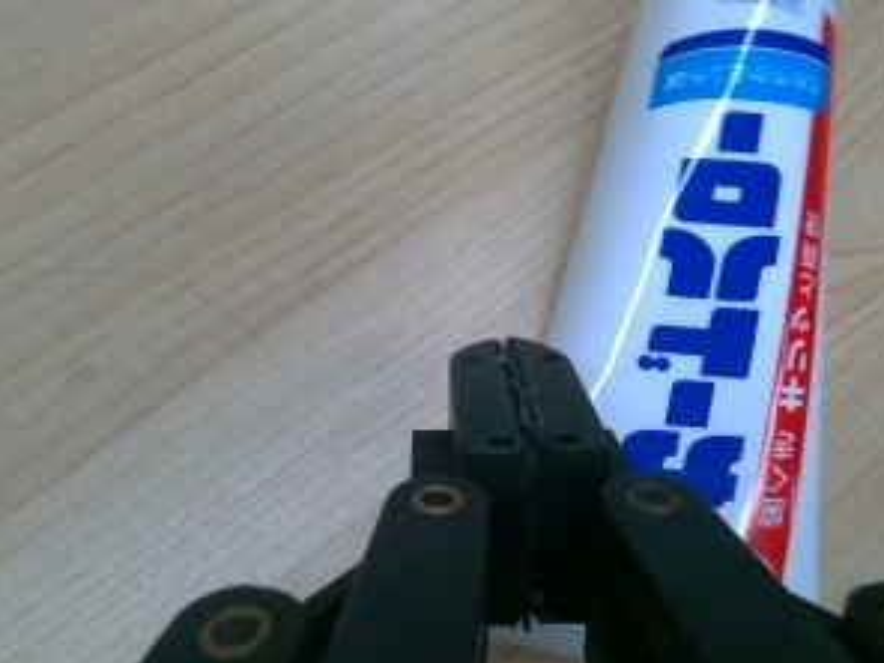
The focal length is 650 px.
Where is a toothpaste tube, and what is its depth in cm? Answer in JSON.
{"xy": [688, 312], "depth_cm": 11.7}
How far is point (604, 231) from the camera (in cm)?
12.7
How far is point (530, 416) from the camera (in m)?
0.084
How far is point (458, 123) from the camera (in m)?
0.152
